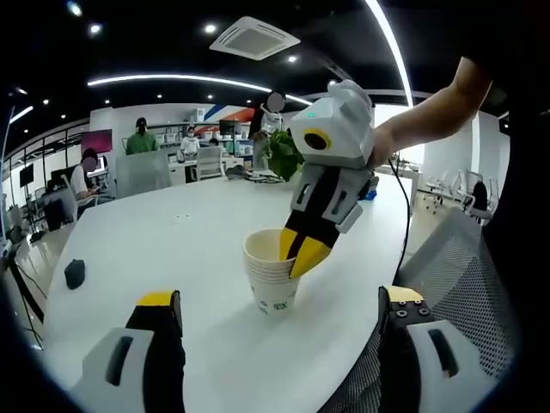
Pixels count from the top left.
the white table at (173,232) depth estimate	0.4 meters
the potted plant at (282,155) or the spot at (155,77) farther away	The spot at (155,77)
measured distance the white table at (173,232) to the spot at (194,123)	5.4 meters
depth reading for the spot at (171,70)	2.5 meters
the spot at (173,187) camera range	1.0 meters
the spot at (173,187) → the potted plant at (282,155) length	0.7 meters
